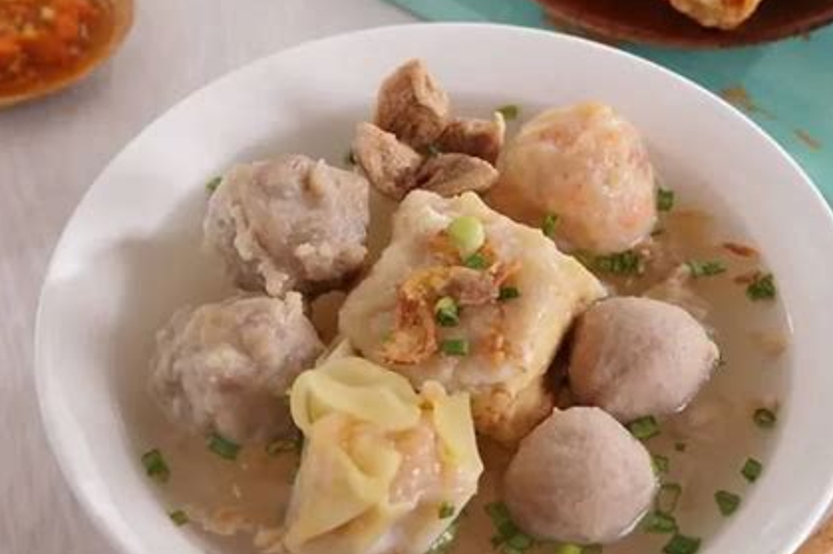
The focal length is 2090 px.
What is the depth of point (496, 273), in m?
0.451
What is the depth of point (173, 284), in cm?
48.9
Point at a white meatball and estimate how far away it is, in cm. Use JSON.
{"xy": [233, 366], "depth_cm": 44.3}
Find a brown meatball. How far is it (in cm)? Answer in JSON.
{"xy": [579, 479], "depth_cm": 42.9}
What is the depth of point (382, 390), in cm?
43.6
